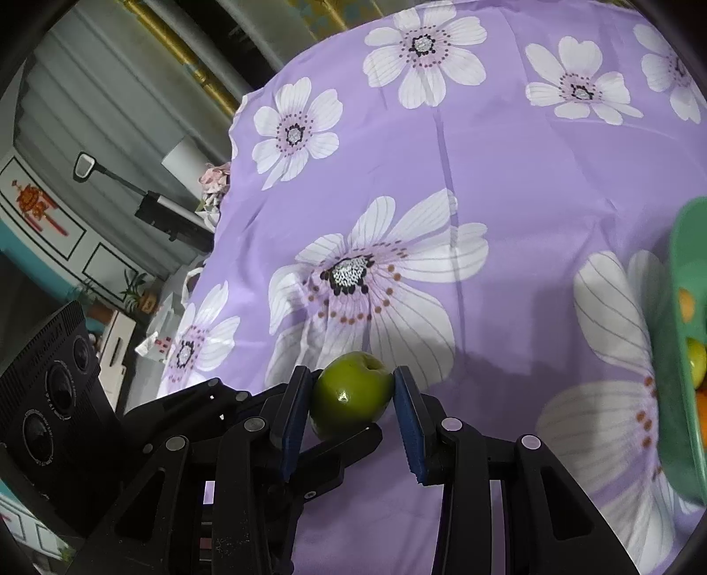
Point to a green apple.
(352, 395)
